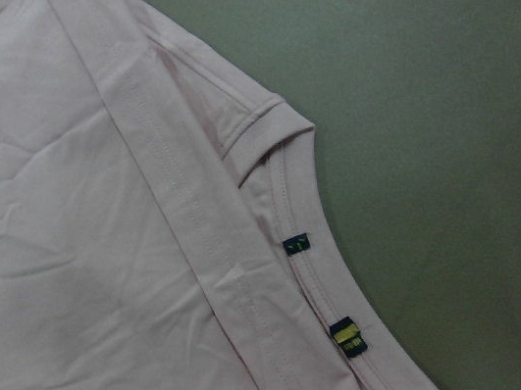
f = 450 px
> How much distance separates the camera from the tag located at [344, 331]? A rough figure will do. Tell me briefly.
The distance from the camera to the tag located at [344, 331] is 22 centimetres.
